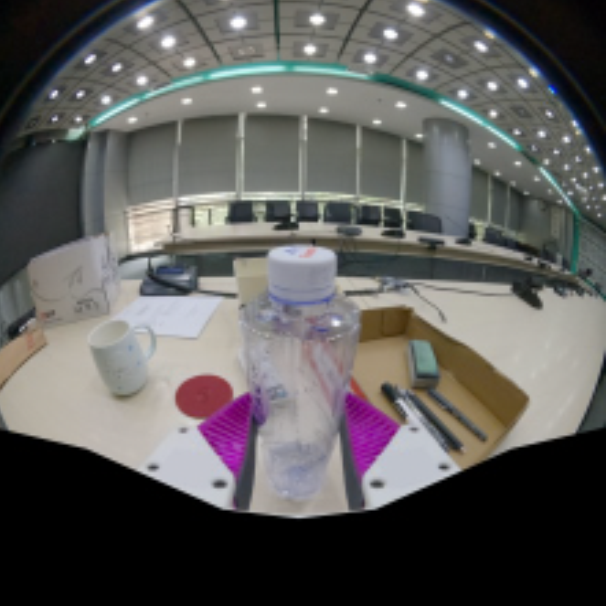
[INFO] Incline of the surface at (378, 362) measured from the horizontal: 1 degree
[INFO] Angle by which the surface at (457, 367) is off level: 87 degrees
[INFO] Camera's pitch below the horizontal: 24 degrees
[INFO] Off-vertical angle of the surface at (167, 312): 90 degrees
